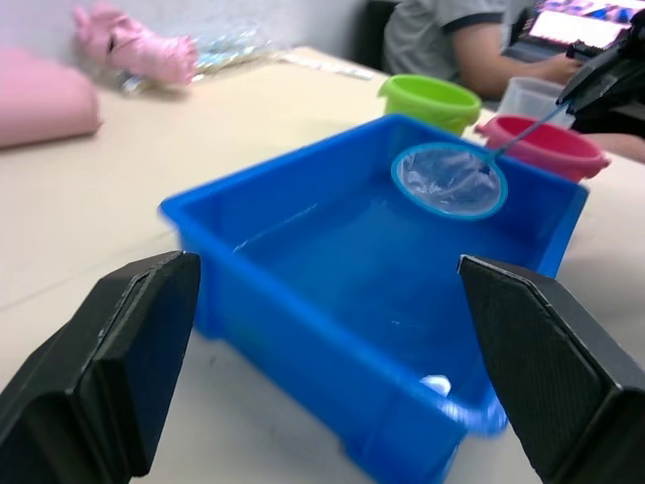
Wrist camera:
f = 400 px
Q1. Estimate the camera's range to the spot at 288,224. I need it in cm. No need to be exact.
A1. 32 centimetres

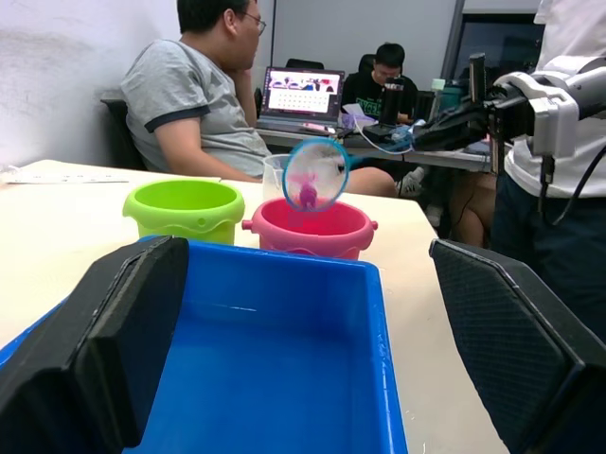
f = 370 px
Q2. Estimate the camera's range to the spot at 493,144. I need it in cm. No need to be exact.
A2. 36 centimetres

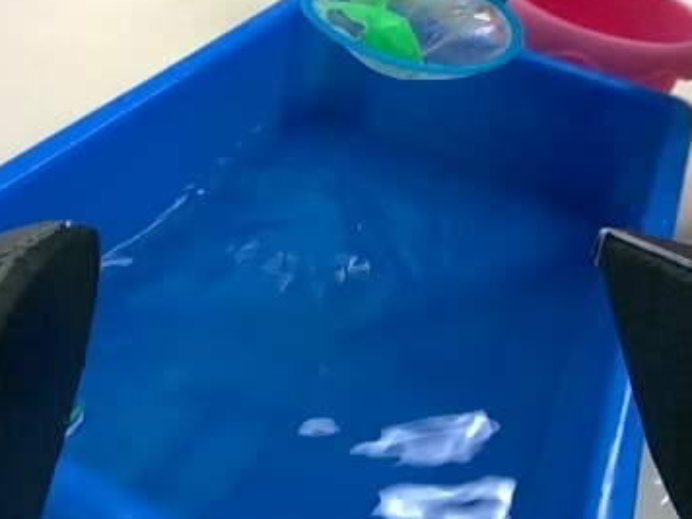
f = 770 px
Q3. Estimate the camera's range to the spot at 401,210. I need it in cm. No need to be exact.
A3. 36 centimetres

